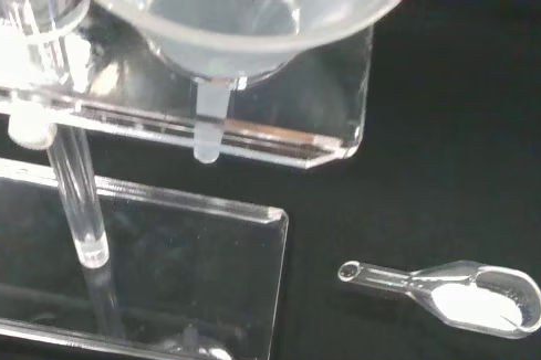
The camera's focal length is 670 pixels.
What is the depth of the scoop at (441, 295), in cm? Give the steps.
Real span ~ 2.9 cm
Opposite edges: (437, 317), (448, 262)
Span in the image = sqrt((448 - 437)**2 + (317 - 262)**2) = 56 px
Distance = focal length * real span / span in the image = 670 * 2.9 / 56 = 34.7 cm
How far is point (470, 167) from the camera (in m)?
0.402
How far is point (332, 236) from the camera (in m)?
0.376
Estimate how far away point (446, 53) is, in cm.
43.8
